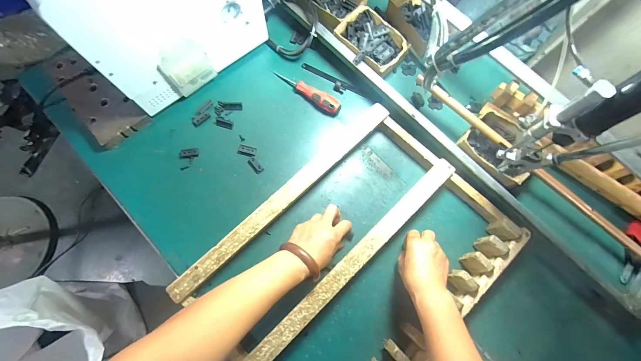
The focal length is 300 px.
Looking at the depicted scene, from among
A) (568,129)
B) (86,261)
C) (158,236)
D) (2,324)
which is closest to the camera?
(568,129)

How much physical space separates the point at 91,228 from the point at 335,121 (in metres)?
1.415

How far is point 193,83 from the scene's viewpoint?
1.998 feet

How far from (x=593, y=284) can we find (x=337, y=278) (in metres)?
0.446

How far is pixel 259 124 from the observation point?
635 mm

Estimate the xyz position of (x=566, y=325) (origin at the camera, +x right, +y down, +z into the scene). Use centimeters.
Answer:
(42.2, 24.8, 51.7)

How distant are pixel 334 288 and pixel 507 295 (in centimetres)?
32.3

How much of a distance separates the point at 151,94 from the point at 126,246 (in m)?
1.107

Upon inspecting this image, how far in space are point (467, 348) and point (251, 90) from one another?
1.927 feet

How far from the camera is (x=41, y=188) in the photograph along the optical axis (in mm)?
1489

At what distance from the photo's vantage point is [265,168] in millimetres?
606

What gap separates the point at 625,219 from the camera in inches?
23.33

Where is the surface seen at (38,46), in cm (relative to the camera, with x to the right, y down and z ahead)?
(-85.9, -40.7, 91.8)

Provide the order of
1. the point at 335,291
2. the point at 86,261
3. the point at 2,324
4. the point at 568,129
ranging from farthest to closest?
the point at 86,261 > the point at 2,324 > the point at 335,291 > the point at 568,129

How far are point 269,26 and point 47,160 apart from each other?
4.991ft

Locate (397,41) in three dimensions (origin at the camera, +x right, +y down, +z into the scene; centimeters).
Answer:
(16.3, -29.3, 63.7)

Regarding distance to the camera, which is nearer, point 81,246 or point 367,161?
point 367,161

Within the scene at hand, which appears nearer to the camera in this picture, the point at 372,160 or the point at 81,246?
the point at 372,160

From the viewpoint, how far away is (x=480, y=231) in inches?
22.82

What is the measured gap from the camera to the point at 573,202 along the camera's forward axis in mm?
562

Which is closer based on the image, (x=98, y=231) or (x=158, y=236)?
(x=158, y=236)

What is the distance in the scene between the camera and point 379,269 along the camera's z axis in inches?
21.96

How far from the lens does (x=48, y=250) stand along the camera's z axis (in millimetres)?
1379
